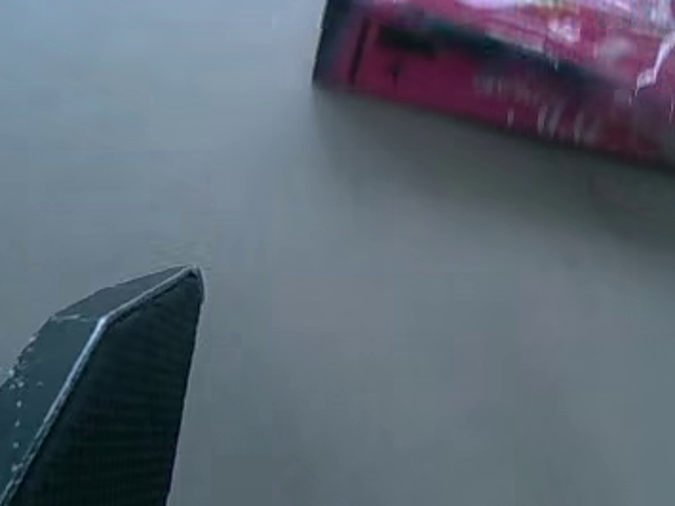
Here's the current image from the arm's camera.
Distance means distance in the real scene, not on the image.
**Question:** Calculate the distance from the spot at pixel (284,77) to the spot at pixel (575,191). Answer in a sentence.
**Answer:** In the real scene, the spot at pixel (284,77) and the spot at pixel (575,191) are separated by 8.5 cm, point to point.

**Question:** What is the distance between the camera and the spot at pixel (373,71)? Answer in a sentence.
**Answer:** Judging by eye, the spot at pixel (373,71) is 19.8 cm from the camera.

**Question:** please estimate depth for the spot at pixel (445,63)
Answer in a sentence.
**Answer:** The spot at pixel (445,63) lies at roughly 19.2 cm from the camera.

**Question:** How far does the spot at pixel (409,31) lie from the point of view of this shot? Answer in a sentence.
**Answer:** From the viewpoint of this photo, the spot at pixel (409,31) is 18.7 cm away.

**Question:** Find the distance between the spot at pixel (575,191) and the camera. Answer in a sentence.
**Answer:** The camera is separated from the spot at pixel (575,191) by 19.7 cm.

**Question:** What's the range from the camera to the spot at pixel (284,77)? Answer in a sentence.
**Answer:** Seen from the camera, the spot at pixel (284,77) lies at a depth of 20.6 cm.

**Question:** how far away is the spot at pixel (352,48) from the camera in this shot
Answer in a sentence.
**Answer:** The camera is separated from the spot at pixel (352,48) by 19.4 cm.

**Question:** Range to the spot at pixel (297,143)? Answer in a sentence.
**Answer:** The distance between the lens and the spot at pixel (297,143) is 19.1 cm.

